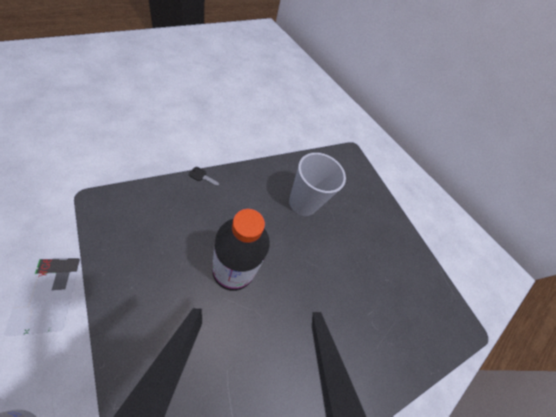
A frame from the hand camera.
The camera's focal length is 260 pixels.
Determine if the end effector, advanced 20 cm along its pointing direction, would still be short of the bottle at x=240, y=250.

no

Determine if the end effector, advanced 50 cm along its pointing direction, would still be short of the cup at x=318, y=176.

no

Determine if the end effector, advanced 20 cm along its pointing direction, would still be short of the key at x=201, y=175.

yes

Determine if the end effector, advanced 20 cm along its pointing direction, would still be short of the point at x=200, y=398.

no

Determine if the end effector, advanced 15 cm along its pointing direction, would still be short of the point at x=31, y=220.

yes

Determine if the end effector, advanced 15 cm along its pointing direction, would still be short of the point at x=314, y=215.

yes

